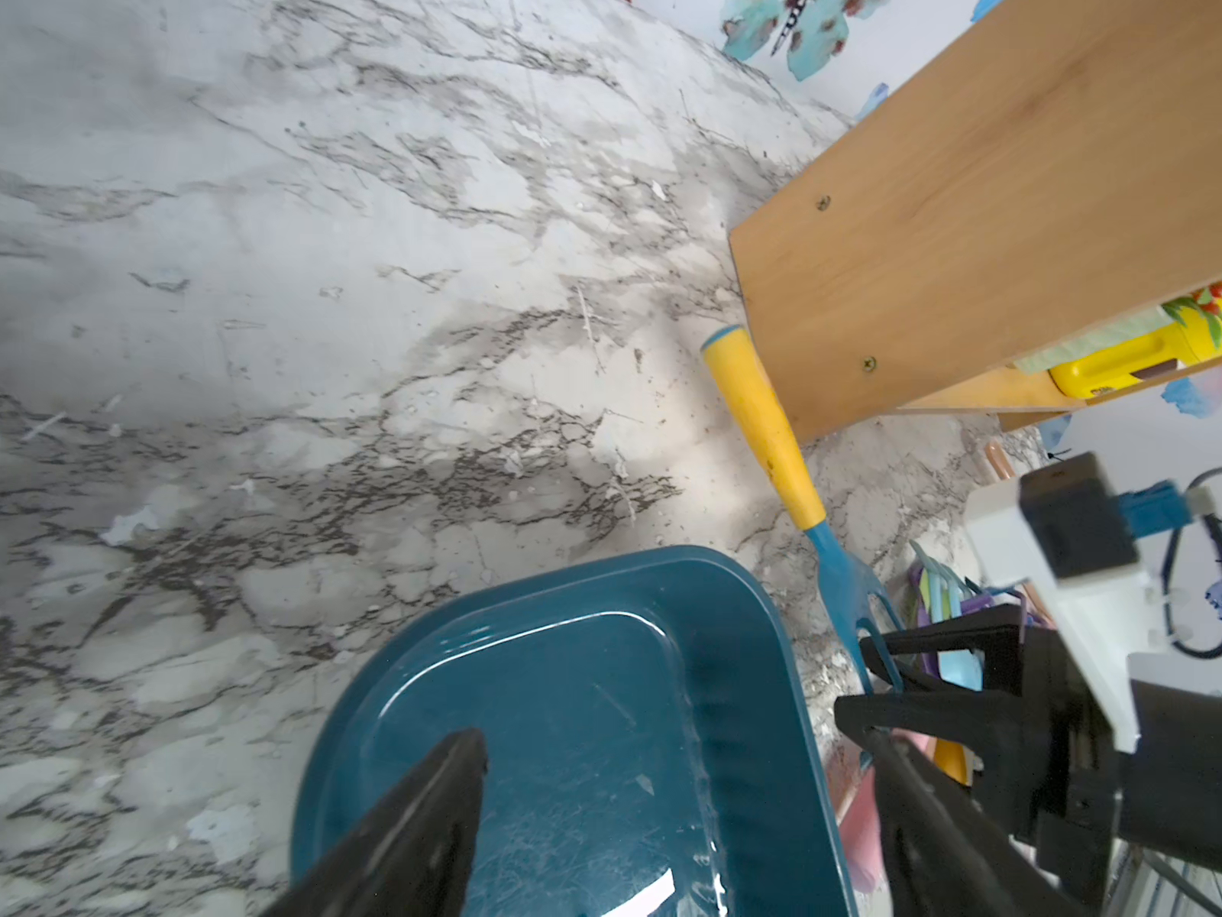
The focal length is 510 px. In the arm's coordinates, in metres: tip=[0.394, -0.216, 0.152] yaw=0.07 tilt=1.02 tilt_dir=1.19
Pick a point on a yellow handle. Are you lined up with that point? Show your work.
Yellow handle: at (767, 429)
Where the gripper would land, going straight down: (474, 732)
Error right in the picture: about 0.105 m
Error up in the picture: about 0.124 m
Picture right, in the arm's axes = (cos(yaw), sin(yaw)) = (cos(0.07), sin(0.07)) = (0.998, 0.070)
Picture up, in the arm's axes = (-sin(yaw), cos(yaw)) = (-0.070, 0.998)
Move = error right * picture right + error up * picture up = 0.105 * (0.998, 0.070) + 0.124 * (-0.070, 0.998) = (0.096, 0.131) m
New position = tip + move = (0.394, -0.216) + (0.096, 0.131) = (0.490, -0.085) m
Distance to move = sqrt(0.096^2 + 0.131^2) = 0.162 m
Lined up (within 0.02 m)? 0.162 >= 0.02, so no
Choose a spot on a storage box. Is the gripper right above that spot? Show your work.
Storage box: at (568, 716)
Where the gripper would land, going straight down: (474, 732)
Error right in the picture: about 0.037 m
Error up in the picture: about 0.005 m
Picture right, in the arm's axes = (cos(yaw), sin(yaw)) = (cos(0.07), sin(0.07)) = (0.998, 0.070)
Picture up, in the arm's axes = (-sin(yaw), cos(yaw)) = (-0.070, 0.998)
Move = error right * picture right + error up * picture up = 0.037 * (0.998, 0.070) + 0.005 * (-0.070, 0.998) = (0.037, 0.008) m
New position = tip + move = (0.394, -0.216) + (0.037, 0.008) = (0.431, -0.208) m
Distance to move = sqrt(0.037^2 + 0.008^2) = 0.038 m
Lined up (within 0.02 m)? 0.038 >= 0.02, so no
